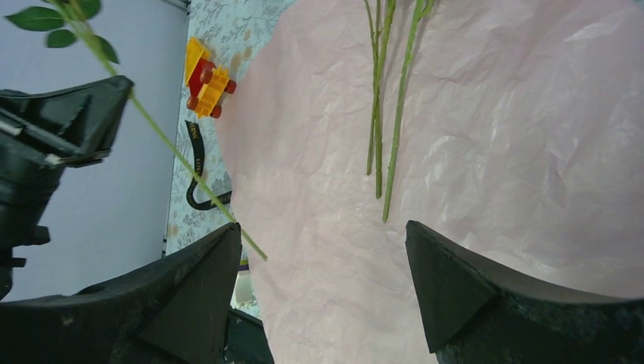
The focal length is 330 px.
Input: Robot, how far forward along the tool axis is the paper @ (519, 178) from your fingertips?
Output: 10.5 cm ahead.
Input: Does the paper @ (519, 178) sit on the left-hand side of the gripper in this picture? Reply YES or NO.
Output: NO.
